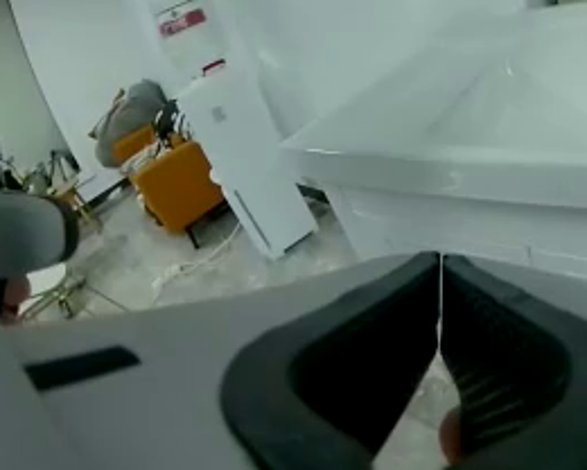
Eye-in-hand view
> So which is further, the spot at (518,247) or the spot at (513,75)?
Comparing the spot at (513,75) and the spot at (518,247), the more distant object is the spot at (513,75).
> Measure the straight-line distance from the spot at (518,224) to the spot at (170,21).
Straight-line distance, the spot at (518,224) to the spot at (170,21): 56.4 inches.
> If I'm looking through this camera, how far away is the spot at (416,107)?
In this image, the depth of the spot at (416,107) is roughly 17.7 inches.
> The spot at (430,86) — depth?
Measured from the camera, the spot at (430,86) is 19.2 inches away.
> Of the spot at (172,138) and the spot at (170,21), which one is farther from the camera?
Between the spot at (170,21) and the spot at (172,138), the more distant from the lens is the spot at (172,138).
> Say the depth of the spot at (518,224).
The spot at (518,224) is at a depth of 12.4 inches.
